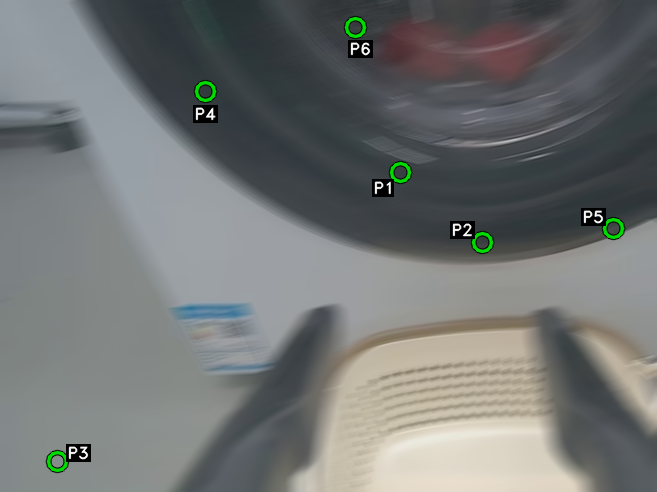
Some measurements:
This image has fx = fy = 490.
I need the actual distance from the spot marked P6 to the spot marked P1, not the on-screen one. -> 12.4 centimetres
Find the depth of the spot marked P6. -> 38.8 centimetres
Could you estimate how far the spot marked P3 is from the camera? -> 55.5 centimetres
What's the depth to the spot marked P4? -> 33.5 centimetres
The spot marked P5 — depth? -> 33.2 centimetres
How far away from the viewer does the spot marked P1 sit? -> 35.3 centimetres
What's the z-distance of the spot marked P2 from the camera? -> 36.2 centimetres
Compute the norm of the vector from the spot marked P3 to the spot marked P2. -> 49.5 centimetres
